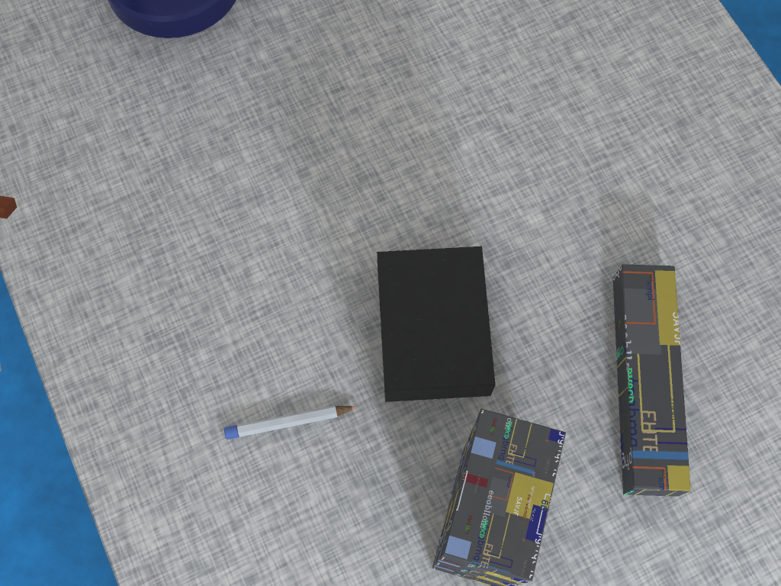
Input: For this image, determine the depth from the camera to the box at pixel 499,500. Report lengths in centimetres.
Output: roughly 61.9 centimetres
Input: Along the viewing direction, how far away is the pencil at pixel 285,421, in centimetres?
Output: roughly 80.2 centimetres
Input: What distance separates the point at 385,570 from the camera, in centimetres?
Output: roughly 77.1 centimetres
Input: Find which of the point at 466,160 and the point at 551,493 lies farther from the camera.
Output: the point at 466,160
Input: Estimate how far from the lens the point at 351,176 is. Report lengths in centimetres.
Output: roughly 89.1 centimetres
